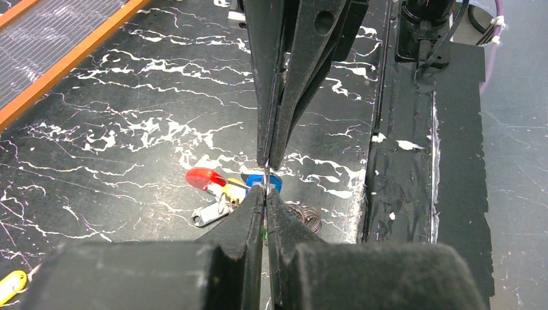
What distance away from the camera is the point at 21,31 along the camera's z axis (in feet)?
1.467

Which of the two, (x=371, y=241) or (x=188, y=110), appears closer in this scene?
(x=371, y=241)

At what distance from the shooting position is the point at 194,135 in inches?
13.76

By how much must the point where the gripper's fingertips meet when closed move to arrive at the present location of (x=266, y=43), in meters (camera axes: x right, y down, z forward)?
(0.001, -0.069, -0.025)

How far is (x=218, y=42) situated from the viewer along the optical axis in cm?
41.9

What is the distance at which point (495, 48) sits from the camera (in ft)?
1.253

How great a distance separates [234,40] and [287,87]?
12.86 inches

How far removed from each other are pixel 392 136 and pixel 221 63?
9.87 inches

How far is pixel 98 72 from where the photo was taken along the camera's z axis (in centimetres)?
40.7

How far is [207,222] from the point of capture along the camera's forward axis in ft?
0.988

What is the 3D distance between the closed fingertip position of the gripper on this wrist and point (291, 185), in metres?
0.167

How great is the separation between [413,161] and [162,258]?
1.109 ft

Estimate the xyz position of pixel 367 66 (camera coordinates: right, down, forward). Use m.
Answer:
(0.136, -0.126, 0.383)

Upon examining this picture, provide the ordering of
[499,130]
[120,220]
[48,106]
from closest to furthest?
[120,220], [499,130], [48,106]

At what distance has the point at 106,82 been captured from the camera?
1.304ft

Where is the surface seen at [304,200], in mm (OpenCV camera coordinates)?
(38, 47, 306)

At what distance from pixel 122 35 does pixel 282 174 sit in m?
0.348

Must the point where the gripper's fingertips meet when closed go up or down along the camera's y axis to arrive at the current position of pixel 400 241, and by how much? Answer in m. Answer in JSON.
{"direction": "down", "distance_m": 0.068}

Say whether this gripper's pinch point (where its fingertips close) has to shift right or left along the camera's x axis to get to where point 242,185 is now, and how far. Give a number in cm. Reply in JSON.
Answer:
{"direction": "left", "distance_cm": 2.7}

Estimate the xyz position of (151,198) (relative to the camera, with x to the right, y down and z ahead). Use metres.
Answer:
(-0.133, 0.046, 0.317)

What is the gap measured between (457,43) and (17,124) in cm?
61.8

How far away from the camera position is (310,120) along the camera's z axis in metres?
0.349

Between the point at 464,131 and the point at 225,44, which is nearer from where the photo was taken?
the point at 464,131

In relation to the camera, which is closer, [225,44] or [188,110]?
[188,110]

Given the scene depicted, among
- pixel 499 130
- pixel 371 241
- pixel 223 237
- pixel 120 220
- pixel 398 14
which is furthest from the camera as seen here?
pixel 398 14

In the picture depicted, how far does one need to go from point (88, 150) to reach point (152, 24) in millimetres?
230

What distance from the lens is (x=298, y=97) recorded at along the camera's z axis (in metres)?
0.133
